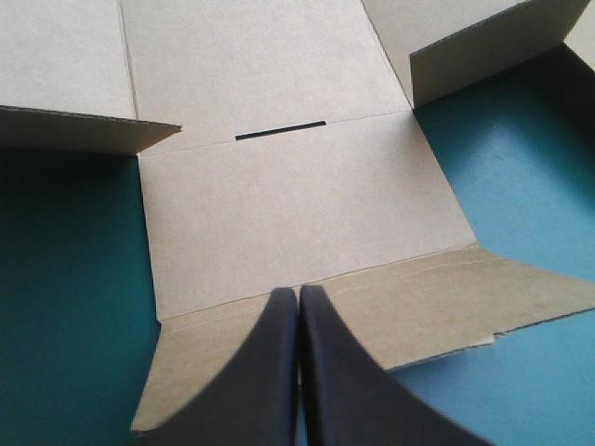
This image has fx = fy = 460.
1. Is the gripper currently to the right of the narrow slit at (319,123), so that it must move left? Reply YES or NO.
NO
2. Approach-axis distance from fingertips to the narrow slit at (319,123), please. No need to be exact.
Around 0.20m to go.
